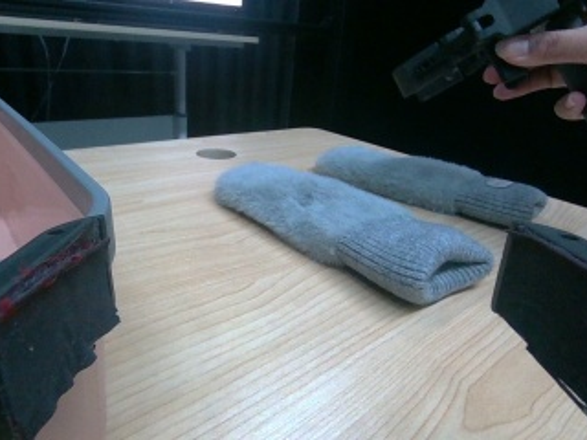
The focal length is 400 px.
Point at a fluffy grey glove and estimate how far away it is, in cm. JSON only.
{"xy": [338, 222], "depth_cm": 27.0}
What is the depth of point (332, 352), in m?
0.190
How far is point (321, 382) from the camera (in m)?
0.173
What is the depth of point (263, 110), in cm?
121.9
